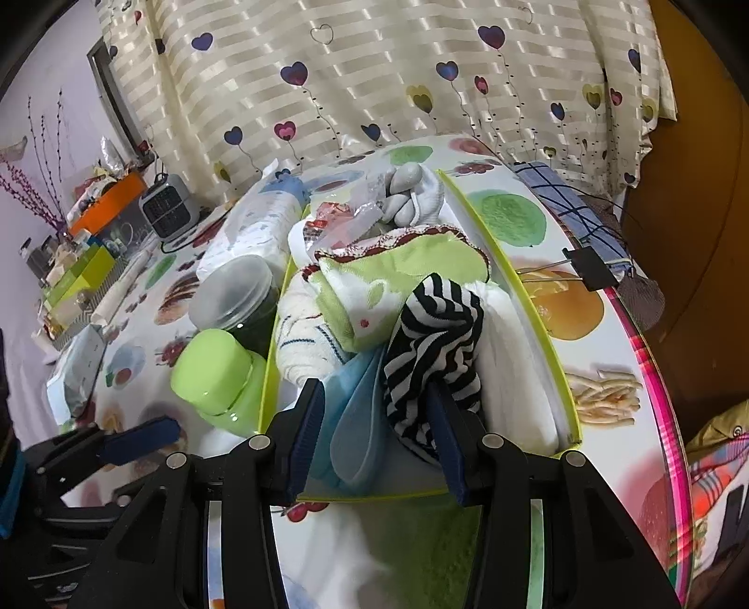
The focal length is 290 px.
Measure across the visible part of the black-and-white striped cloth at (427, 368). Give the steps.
True size ≈ 3.9 cm
Opposite edges: (383, 367), (474, 370)
Size in the image = √((474 - 383)² + (370 - 367)²) = 91 px
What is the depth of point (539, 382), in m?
0.118
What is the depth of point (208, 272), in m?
0.219
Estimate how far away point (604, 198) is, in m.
0.531
